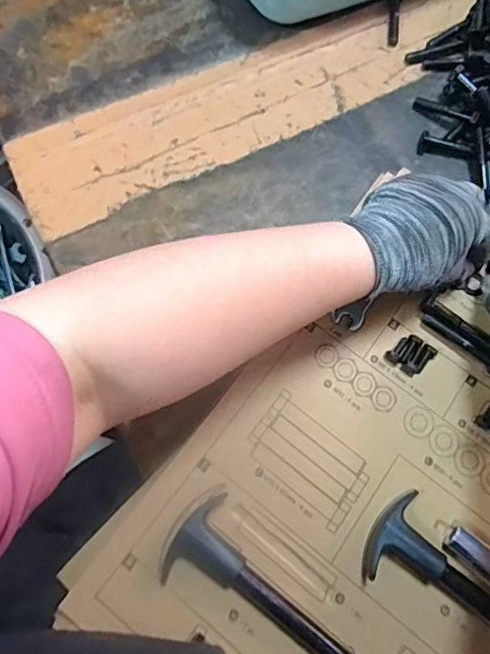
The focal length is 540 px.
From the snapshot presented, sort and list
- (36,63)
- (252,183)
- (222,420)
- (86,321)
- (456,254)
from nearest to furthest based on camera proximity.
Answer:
(86,321)
(456,254)
(222,420)
(252,183)
(36,63)

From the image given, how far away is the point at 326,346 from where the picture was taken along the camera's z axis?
1.245 ft

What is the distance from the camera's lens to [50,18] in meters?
0.505

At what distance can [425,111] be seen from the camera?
458 mm

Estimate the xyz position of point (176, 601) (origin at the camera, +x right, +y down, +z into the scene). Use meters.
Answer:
(-0.039, 0.158, 0.341)

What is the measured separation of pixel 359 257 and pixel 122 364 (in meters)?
0.142

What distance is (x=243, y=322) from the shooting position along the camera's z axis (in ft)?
0.919

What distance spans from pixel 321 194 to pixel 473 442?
221mm

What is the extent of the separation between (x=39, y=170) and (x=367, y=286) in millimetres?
303

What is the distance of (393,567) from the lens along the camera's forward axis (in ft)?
1.129

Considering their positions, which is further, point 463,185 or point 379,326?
point 379,326

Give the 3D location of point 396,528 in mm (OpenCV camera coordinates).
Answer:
(91, 119, 333)

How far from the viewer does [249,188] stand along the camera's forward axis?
0.441 metres

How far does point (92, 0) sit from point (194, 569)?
1.682 ft

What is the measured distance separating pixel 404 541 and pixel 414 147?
311 mm

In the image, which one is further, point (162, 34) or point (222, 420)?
point (162, 34)

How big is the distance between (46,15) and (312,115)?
0.935 feet

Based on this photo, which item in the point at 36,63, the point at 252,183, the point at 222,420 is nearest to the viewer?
the point at 222,420

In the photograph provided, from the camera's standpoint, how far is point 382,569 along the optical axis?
13.54 inches

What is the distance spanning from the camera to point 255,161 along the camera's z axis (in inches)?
17.71

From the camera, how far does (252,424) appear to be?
36.6 centimetres

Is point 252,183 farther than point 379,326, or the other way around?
point 252,183

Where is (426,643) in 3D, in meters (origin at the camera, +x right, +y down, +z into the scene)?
(0.107, 0.183, 0.334)
